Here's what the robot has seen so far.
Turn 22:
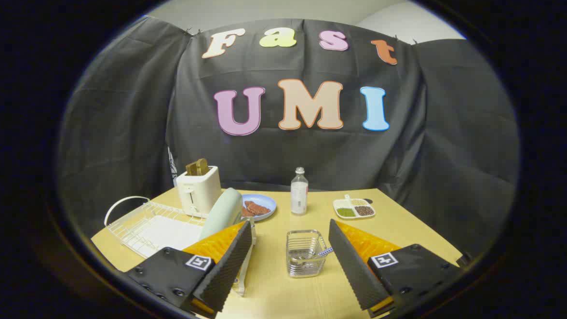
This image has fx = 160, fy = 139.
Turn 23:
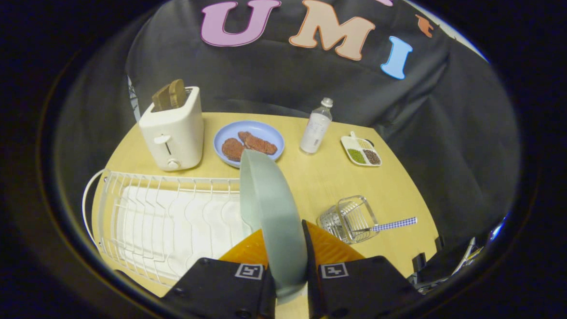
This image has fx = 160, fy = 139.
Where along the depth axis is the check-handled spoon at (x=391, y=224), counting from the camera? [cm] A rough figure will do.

Its depth is about 20 cm.

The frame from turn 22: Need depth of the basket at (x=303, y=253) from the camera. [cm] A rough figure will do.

Close to 32 cm.

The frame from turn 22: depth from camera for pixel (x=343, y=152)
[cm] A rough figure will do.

Around 87 cm.

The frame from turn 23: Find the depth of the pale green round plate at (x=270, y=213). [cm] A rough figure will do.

About 8 cm.

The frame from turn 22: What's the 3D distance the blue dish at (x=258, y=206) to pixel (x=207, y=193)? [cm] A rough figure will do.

My estimate is 21 cm.

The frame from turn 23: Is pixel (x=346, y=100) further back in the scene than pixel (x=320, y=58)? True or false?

True

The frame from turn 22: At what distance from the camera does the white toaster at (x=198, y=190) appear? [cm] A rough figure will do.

Somewhere near 46 cm.

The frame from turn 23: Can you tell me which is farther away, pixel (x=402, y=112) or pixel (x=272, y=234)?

My answer is pixel (x=402, y=112).

